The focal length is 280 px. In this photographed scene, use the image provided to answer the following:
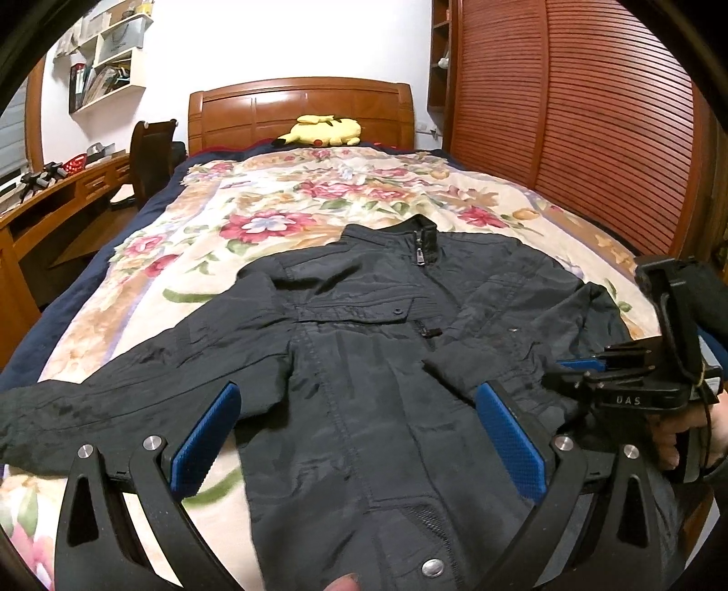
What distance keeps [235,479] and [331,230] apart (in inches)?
18.13

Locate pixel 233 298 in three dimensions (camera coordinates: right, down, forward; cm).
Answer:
(-14.5, -0.9, 30.6)

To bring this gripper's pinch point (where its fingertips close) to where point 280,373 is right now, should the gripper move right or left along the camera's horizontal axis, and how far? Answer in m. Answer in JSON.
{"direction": "left", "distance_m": 0.065}

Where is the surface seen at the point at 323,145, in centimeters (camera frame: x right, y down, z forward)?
(-17.8, -84.0, 129.7)

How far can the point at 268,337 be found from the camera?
0.26 m

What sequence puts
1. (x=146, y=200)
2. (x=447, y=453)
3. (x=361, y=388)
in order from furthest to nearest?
1. (x=146, y=200)
2. (x=361, y=388)
3. (x=447, y=453)

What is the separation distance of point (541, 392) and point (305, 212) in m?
0.59

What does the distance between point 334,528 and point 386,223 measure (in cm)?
53.1

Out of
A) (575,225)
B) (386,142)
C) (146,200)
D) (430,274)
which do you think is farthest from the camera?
(386,142)

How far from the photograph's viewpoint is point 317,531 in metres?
0.14

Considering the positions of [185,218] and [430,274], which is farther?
[185,218]

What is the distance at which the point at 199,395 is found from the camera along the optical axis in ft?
0.68

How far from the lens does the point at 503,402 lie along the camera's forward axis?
0.09m

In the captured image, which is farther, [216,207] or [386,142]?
[386,142]

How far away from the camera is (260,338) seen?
25.6cm

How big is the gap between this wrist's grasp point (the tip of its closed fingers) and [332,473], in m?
0.10

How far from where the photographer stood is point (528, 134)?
864mm

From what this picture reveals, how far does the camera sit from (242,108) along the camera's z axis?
124.6 cm

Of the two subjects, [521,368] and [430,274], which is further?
[430,274]

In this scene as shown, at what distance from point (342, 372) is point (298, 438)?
0.247 ft

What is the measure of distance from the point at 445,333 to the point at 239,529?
0.28m

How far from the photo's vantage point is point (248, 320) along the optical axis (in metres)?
0.28

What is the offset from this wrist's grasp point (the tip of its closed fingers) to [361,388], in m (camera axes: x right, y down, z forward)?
(0.003, 0.039, 0.114)

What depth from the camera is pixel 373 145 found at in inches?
55.14

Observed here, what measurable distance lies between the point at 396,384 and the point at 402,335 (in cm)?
7.0

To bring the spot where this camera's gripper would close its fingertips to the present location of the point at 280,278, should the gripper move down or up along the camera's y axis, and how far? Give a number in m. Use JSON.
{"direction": "up", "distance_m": 0.070}

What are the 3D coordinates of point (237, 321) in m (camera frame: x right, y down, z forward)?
(-0.125, 0.016, 0.275)
